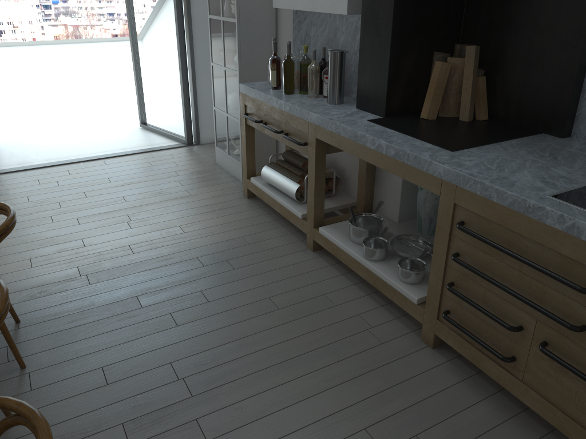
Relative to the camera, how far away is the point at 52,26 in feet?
62.5

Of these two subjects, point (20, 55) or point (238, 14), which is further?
point (20, 55)

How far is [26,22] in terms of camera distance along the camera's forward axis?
18.7 meters

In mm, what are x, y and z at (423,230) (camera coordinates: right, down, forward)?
(837, 166, 3259)

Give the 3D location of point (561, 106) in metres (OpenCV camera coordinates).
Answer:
(1.39, -0.51, 2.63)

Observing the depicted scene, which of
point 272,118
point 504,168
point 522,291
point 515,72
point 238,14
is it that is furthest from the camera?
point 238,14

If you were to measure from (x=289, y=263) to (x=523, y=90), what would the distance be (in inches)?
68.5

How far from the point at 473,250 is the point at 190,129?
13.4 ft

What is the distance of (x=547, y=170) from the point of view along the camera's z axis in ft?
7.24

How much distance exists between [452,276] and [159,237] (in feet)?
7.10

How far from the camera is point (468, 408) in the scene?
222cm

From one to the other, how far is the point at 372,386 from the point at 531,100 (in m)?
1.75

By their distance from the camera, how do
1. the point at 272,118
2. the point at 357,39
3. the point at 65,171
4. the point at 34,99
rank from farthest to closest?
the point at 34,99
the point at 65,171
the point at 272,118
the point at 357,39

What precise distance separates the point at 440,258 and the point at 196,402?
4.25 feet

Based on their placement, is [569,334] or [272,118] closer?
[569,334]

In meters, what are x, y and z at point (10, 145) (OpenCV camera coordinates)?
(-3.16, -0.66, 5.68)

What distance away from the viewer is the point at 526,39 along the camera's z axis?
2.72 m

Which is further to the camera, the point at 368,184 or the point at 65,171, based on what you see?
the point at 65,171

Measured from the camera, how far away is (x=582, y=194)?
1.96m

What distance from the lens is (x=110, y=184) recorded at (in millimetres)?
4629

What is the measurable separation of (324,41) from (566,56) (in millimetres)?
1694

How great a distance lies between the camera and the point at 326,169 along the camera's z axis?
384cm

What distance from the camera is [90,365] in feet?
8.06
